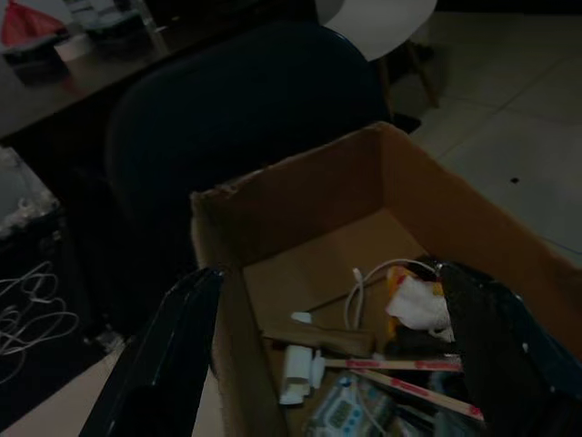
What's the camera depth reading for the surface at [232, 419]?
A. 139 mm
B. 579 mm
C. 284 mm
C. 284 mm
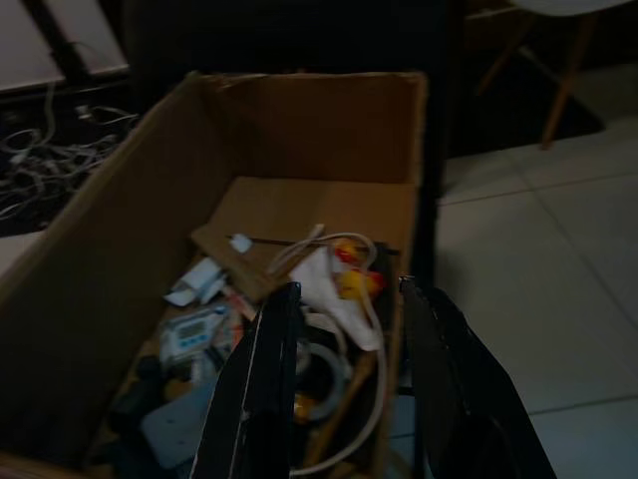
What's the camera depth reading for the surface at [213, 334]?
A. 818 mm
B. 2874 mm
C. 436 mm
D. 1533 mm
C. 436 mm
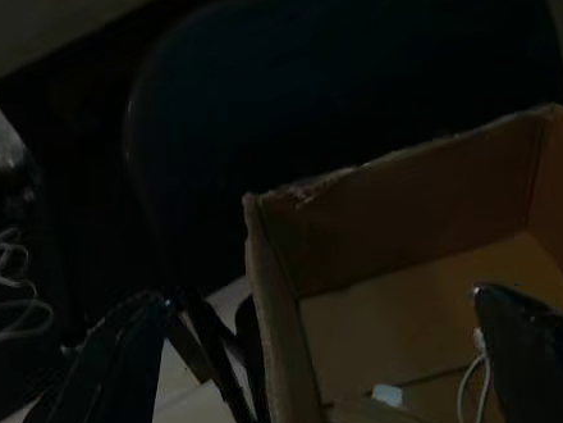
What's the camera depth reading for the surface at [466, 139]?
A. 346 mm
B. 486 mm
B. 486 mm
